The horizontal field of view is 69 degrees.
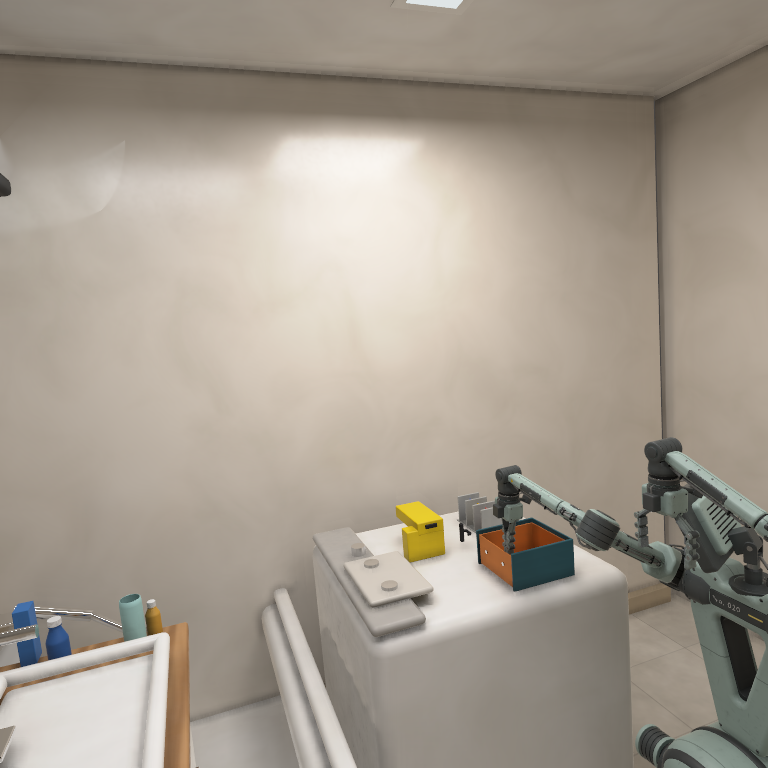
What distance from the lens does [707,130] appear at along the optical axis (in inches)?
103.80

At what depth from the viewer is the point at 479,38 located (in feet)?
6.802

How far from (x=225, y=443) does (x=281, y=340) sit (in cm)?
47.8

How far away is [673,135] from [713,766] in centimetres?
272.4

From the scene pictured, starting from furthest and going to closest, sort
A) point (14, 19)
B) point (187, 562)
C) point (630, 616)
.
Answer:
point (630, 616), point (187, 562), point (14, 19)

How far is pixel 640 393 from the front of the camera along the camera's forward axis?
116.64 inches

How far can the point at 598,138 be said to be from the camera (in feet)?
8.983

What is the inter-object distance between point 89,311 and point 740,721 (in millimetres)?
2351

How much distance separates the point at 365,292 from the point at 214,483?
3.338ft

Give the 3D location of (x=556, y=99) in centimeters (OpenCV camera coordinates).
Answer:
(82.1, -135.4, 264.0)

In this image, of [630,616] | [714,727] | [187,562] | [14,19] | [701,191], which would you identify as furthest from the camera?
[630,616]

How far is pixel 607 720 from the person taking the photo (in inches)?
68.87

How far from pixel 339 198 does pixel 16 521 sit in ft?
5.757

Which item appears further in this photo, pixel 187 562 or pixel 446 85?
pixel 446 85

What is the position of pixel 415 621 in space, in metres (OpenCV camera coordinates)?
(0.086, 0.648, 1.513)

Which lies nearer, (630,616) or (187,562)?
(187,562)

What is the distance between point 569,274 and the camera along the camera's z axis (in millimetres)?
2748

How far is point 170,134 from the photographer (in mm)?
2095

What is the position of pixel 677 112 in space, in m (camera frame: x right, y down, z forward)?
(1.470, -1.359, 2.777)

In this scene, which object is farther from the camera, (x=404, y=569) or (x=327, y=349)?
(x=327, y=349)

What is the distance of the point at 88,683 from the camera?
4.527 feet

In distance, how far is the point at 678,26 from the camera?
2110 mm

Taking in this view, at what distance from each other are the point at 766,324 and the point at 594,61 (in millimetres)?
1378
